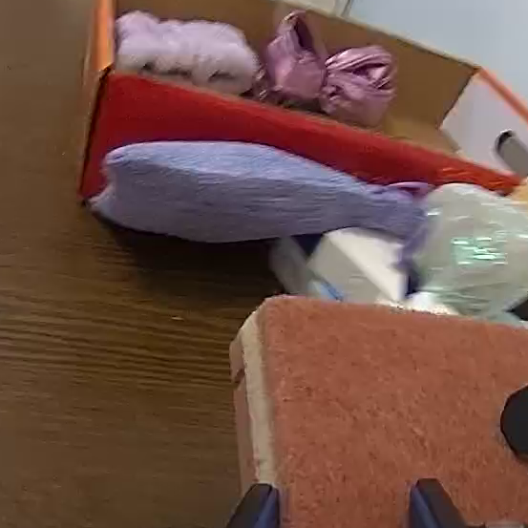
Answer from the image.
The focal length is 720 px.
Before the grasp: does the lilac towel @ (195, 189) fit within a 2 cm grip aperture? Yes or no?
=> no
Can you estimate how long the lilac towel @ (195, 189) is?
=> 12.5 cm
Work out how far the lilac towel @ (195, 189) is from the camera's viewpoint.
=> 25.9 cm
